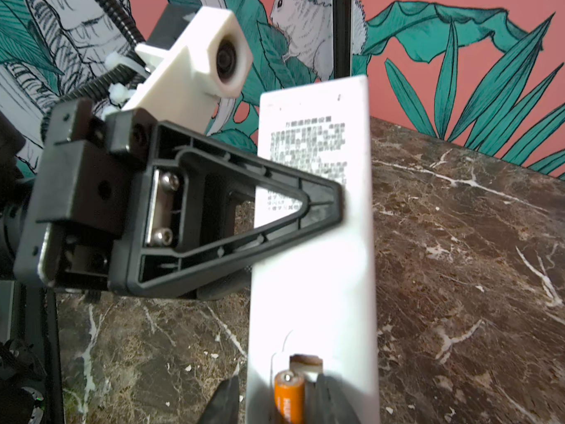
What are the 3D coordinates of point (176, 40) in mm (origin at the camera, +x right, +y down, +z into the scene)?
(-56, -83, 151)

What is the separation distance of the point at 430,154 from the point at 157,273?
0.555 metres

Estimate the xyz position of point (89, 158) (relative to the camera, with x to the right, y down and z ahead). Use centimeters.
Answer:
(-6.6, -1.7, 9.5)

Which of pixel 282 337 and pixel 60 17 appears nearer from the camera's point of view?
pixel 282 337

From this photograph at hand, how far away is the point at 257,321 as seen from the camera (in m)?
0.104

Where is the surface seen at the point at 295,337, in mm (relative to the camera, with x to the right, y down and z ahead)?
(4, 43, 98)

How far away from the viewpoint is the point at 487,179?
1.517ft

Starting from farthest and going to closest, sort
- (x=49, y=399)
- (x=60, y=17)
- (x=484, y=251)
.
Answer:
(x=60, y=17) → (x=484, y=251) → (x=49, y=399)

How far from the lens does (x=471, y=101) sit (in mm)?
536

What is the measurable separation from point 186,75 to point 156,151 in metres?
0.058

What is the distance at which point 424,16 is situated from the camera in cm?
54.7

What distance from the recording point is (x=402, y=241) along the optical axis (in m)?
0.393

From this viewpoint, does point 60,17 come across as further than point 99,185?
Yes

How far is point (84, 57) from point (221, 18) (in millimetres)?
408

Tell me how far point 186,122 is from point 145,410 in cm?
28.1

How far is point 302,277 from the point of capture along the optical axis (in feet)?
0.341

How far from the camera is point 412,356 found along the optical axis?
11.05 inches

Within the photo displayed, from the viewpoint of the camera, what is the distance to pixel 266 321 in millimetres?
103

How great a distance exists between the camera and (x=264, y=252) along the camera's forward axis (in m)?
0.103

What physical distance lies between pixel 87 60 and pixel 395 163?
1.749 ft

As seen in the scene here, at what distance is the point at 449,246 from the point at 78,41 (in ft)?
1.942

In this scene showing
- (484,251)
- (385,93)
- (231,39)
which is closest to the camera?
(231,39)

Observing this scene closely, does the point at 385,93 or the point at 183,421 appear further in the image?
the point at 385,93
